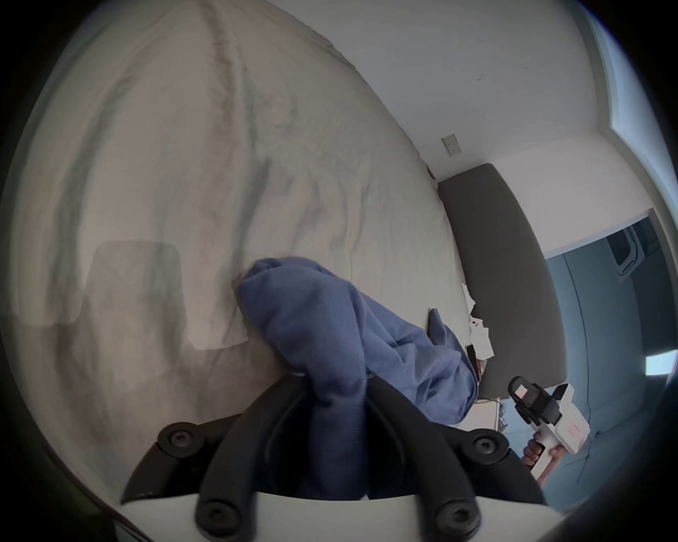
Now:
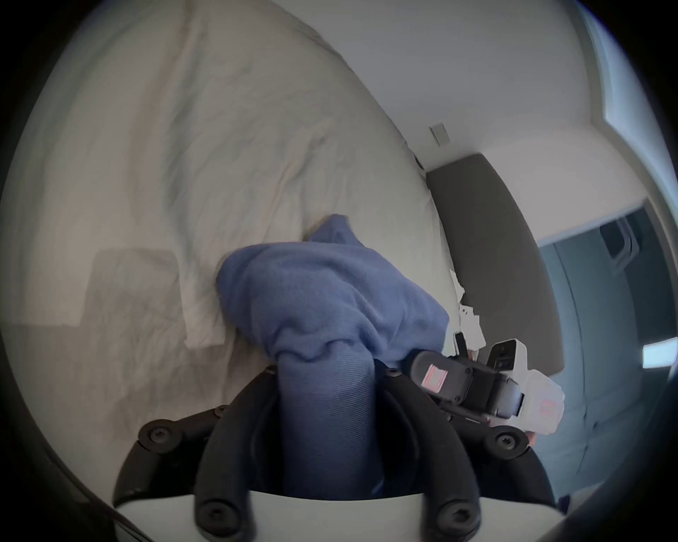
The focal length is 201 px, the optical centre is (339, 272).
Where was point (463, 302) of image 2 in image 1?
[473, 314]
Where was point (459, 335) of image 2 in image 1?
[470, 347]
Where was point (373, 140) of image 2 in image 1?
[397, 166]
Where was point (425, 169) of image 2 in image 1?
[437, 180]
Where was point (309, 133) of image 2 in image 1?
[355, 182]
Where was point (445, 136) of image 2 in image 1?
[456, 146]
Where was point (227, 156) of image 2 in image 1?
[305, 233]
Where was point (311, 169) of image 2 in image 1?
[363, 225]
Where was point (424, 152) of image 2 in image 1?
[436, 162]
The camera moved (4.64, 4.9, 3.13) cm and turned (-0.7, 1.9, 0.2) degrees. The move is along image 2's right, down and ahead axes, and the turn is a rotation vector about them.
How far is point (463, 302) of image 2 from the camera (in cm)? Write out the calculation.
Same point in image 1: (473, 314)
Lens distortion: too large to triangulate
Depth ≈ 88.4 cm
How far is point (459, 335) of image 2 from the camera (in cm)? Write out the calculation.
Same point in image 1: (470, 347)
Lens distortion: too large to triangulate
Depth ≈ 60.8 cm
